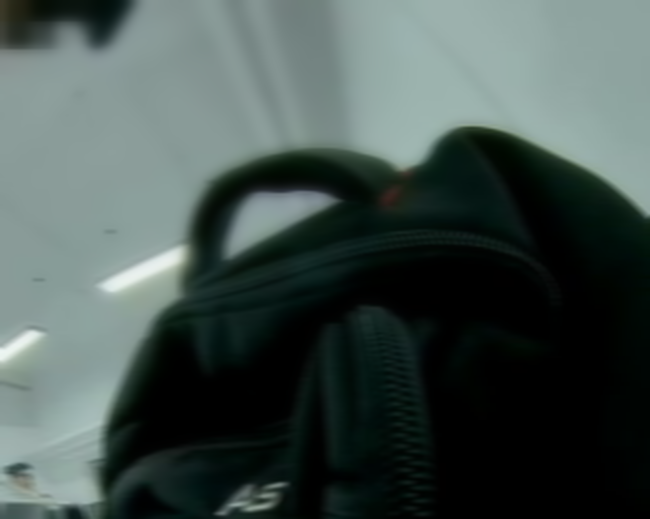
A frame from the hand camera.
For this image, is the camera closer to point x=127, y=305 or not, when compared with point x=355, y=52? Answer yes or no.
no
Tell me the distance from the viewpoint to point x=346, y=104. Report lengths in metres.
Roughly 1.81 m.
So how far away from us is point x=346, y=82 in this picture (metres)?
1.63 m from the camera.
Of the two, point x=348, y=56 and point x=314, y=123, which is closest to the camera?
Point x=348, y=56 is in front.
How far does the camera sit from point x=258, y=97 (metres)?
Maybe 1.78 m.
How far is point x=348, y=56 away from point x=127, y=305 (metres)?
3.46 m
